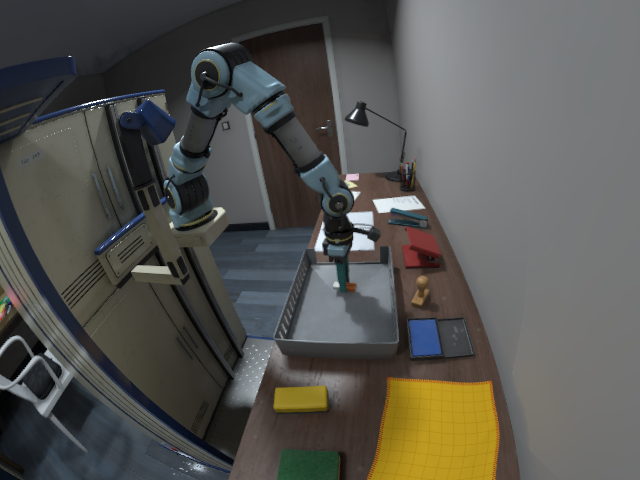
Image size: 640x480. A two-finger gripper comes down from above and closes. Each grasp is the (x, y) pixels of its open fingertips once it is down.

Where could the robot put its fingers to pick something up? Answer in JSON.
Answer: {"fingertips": [[405, 340], [443, 337]]}

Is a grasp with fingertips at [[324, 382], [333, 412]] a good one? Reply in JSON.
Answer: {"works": false, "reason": "slips"}

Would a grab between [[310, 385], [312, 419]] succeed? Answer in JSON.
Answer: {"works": true}

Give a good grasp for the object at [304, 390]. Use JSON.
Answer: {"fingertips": [[303, 384], [306, 421]]}

